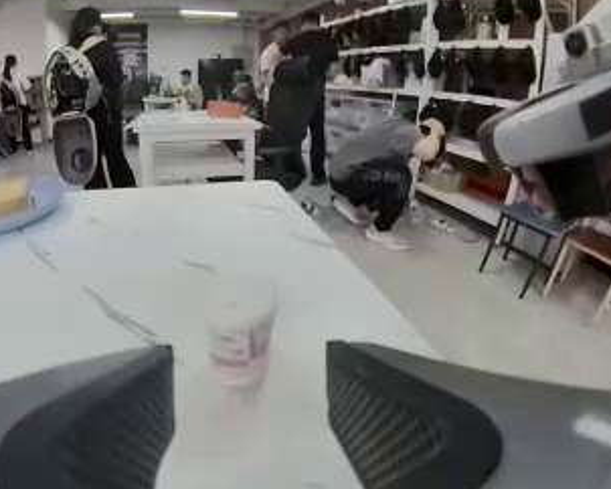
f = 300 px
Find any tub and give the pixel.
x=243, y=336
